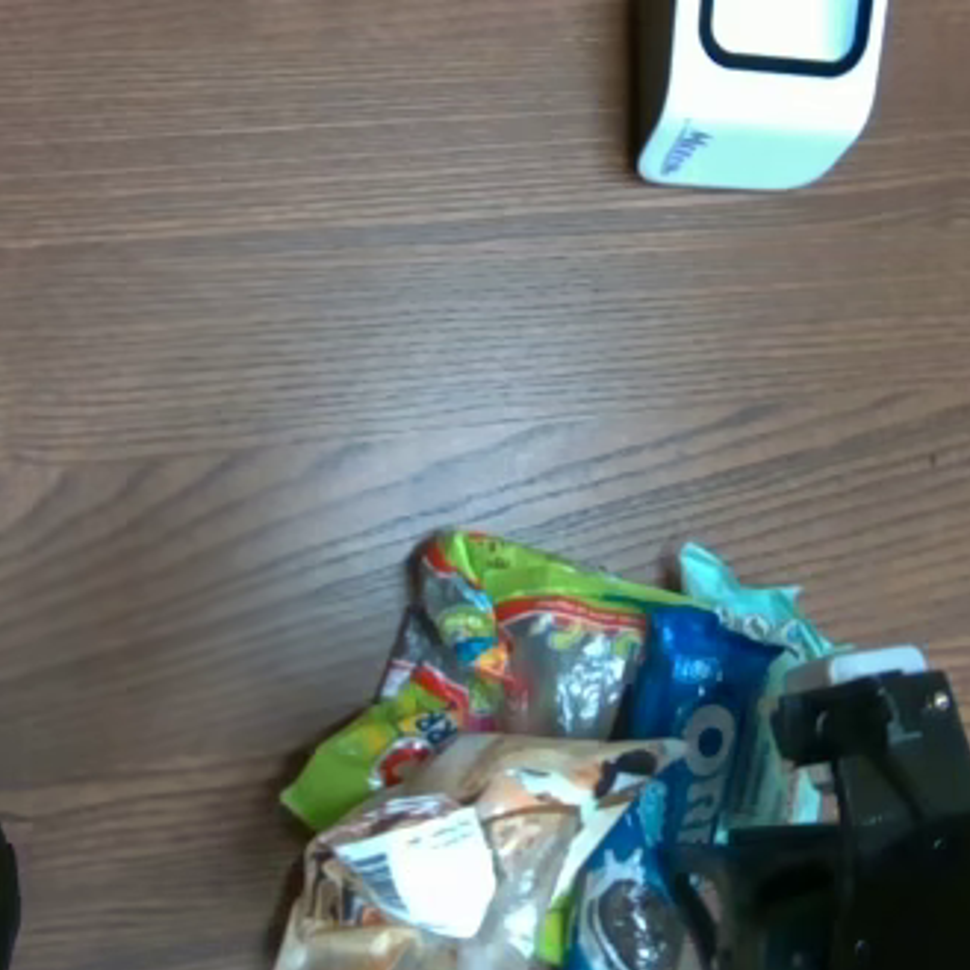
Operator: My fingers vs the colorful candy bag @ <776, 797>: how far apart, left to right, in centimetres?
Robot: right 10.5 centimeters
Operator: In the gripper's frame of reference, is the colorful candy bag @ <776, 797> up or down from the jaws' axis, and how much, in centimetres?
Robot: down 18.4 centimeters
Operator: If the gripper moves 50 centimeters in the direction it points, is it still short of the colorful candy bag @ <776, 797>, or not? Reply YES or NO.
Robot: NO
